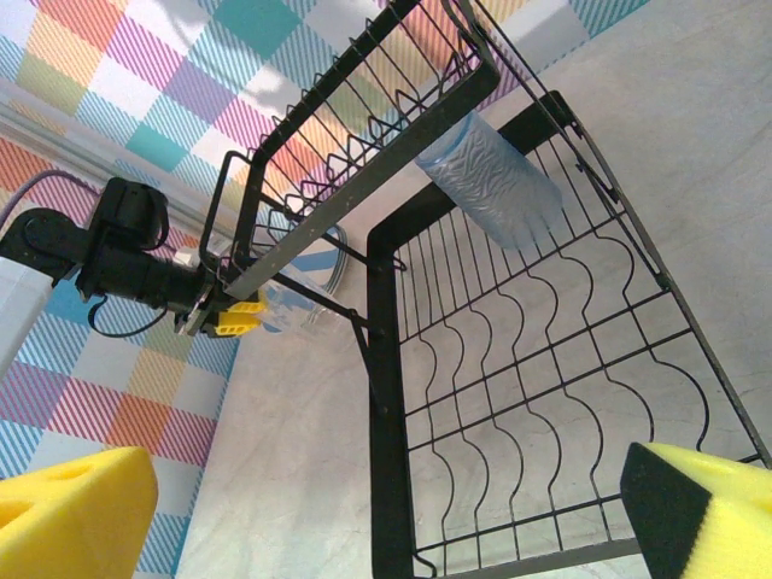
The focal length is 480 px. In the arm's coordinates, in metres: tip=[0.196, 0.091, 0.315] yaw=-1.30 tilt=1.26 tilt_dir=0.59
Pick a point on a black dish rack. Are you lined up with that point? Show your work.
Black dish rack: at (521, 367)
Where the gripper would land if it went straight down: below the image
Offset right in the image ≈ -0.113 m
Offset up in the image ≈ 0.187 m
Image right, in the arm's axes = (cos(yaw), sin(yaw)) = (cos(-1.30), sin(-1.30)) = (0.267, -0.964)
Image up, in the arm's axes = (-sin(yaw), cos(yaw)) = (0.964, 0.267)
Move = offset right * image right + offset up * image up = -0.113 * (0.267, -0.964) + 0.187 * (0.964, 0.267) = (0.150, 0.159) m
Target = tip + move = (0.196, 0.091) + (0.150, 0.159) = (0.346, 0.250) m
Length of the move = sqrt(0.150^2 + 0.159^2) = 0.219 m
Lined up (within 0.02 m)? 0.219 >= 0.02, so no
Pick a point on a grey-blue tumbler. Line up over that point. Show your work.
Grey-blue tumbler: at (480, 171)
Where the gripper would land if it went straight down: below the image
Offset right in the image ≈ -0.056 m
Offset up in the image ≈ 0.311 m
Image right, in the arm's axes = (cos(yaw), sin(yaw)) = (cos(-1.30), sin(-1.30)) = (0.267, -0.964)
Image up, in the arm's axes = (-sin(yaw), cos(yaw)) = (0.964, 0.267)
Move = offset right * image right + offset up * image up = -0.056 * (0.267, -0.964) + 0.311 * (0.964, 0.267) = (0.285, 0.137) m
Target = tip + move = (0.196, 0.091) + (0.285, 0.137) = (0.481, 0.228) m
Length of the move = sqrt(0.285^2 + 0.137^2) = 0.316 m
Lined up already (within 0.02 m)? 0.316 >= 0.02, so no
